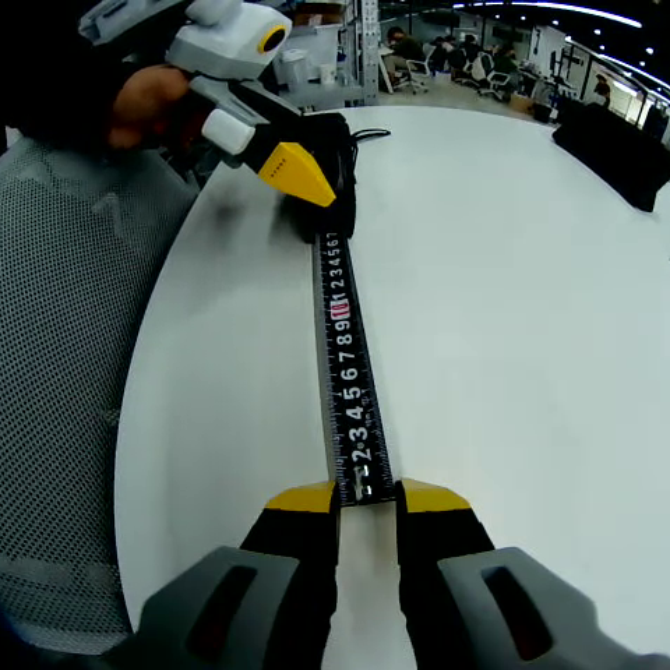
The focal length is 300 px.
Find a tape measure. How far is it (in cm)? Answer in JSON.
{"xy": [352, 418], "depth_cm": 12.9}
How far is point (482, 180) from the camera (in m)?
0.265
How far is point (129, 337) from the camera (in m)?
0.192
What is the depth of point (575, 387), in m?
0.145
